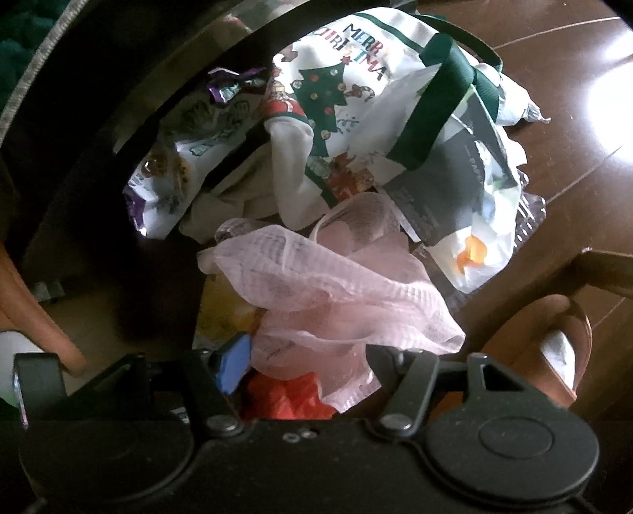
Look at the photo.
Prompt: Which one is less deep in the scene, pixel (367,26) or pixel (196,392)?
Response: Pixel (196,392).

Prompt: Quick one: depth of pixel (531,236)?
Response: 19.8cm.

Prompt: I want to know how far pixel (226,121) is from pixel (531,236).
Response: 26.8cm.

